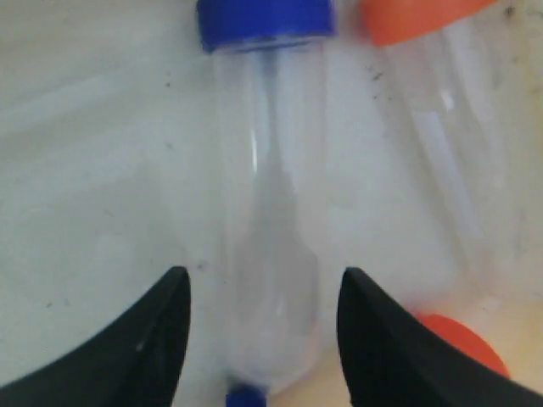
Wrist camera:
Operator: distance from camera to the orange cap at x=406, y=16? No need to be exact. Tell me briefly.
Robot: About 11 centimeters from the camera.
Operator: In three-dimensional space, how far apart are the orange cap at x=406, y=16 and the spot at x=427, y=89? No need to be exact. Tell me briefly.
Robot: It comes to 3 centimeters.
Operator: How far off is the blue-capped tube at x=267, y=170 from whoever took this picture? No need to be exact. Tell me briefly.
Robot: About 13 centimeters.
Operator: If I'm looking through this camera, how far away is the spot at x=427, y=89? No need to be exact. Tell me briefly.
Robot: It's 13 centimeters away.
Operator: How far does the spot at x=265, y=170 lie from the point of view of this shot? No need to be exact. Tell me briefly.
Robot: I'd say 13 centimeters.
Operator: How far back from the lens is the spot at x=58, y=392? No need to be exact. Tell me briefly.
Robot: The depth is 6 centimeters.
